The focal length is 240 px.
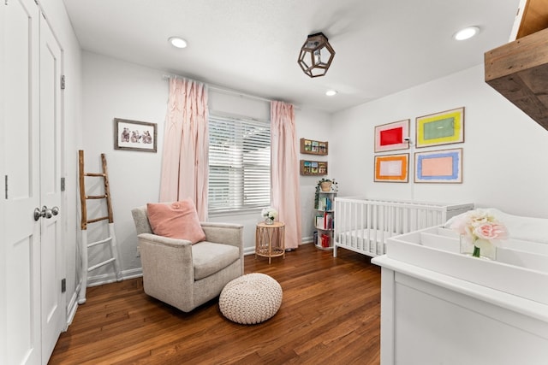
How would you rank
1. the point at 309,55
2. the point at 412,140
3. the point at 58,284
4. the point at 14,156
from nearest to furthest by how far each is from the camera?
1. the point at 14,156
2. the point at 58,284
3. the point at 309,55
4. the point at 412,140

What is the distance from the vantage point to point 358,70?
2775mm

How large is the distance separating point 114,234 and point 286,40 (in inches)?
100

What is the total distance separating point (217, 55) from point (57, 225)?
1.99 metres

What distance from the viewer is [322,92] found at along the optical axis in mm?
3459

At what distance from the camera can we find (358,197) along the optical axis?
3.85 meters

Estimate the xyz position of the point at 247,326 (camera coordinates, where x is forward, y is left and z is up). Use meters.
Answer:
(1.80, 0.19, -1.07)

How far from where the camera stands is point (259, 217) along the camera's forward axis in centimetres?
365

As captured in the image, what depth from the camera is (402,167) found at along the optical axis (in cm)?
338

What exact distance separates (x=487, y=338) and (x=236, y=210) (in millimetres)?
2963

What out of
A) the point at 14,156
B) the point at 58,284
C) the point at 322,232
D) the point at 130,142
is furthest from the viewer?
the point at 322,232

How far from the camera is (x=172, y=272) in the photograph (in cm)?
191

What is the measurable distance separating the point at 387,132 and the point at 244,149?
6.91 feet

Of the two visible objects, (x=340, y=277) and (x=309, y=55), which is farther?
(x=340, y=277)

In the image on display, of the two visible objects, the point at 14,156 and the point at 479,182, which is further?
the point at 479,182

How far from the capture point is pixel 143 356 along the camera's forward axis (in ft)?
4.86

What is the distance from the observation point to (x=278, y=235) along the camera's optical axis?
3613 mm

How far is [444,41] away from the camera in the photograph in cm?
220

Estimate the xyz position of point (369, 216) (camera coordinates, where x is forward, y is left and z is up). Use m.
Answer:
(3.07, -1.21, -0.44)

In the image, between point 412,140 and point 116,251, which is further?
point 412,140

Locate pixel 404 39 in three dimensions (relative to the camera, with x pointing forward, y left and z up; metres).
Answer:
(2.18, -1.18, 1.29)

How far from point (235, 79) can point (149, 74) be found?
3.22 ft

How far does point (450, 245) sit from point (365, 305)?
1346 millimetres
